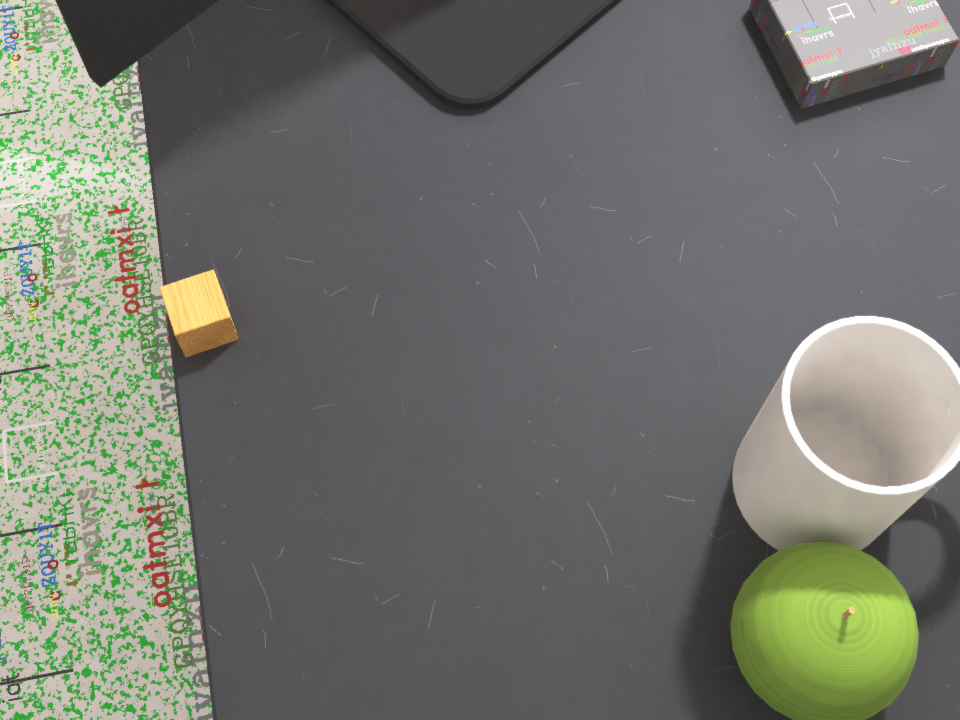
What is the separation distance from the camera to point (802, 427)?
2.149 ft

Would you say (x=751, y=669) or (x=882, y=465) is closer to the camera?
(x=751, y=669)

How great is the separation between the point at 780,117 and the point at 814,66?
33 millimetres

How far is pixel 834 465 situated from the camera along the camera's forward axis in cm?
64.8

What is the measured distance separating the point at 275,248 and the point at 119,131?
0.937 m

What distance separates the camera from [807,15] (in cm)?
72.6

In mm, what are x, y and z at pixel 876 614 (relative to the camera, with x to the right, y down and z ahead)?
(165, 106, 551)

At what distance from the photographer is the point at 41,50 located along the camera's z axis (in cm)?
159.4

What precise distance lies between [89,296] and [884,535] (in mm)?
1053

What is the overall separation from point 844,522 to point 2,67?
4.321 ft

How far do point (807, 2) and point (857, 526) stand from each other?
1.019 feet

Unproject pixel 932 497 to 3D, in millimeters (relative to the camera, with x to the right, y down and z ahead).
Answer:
(221, 67, 646)

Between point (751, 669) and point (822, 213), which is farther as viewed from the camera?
point (822, 213)

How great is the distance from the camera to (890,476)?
642mm

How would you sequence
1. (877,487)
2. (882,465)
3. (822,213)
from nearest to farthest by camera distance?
1. (877,487)
2. (882,465)
3. (822,213)

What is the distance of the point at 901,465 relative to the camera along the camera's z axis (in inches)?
24.66

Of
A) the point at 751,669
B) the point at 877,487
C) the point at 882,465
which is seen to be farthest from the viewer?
the point at 882,465

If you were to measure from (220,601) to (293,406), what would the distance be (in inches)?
4.03

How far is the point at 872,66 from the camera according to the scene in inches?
28.13

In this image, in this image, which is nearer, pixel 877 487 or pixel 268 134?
pixel 877 487

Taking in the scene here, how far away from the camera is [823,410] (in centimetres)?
65.7

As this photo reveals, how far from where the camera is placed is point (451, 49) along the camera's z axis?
0.733 meters

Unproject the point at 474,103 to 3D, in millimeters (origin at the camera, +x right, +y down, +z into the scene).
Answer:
(-3, -140, 722)
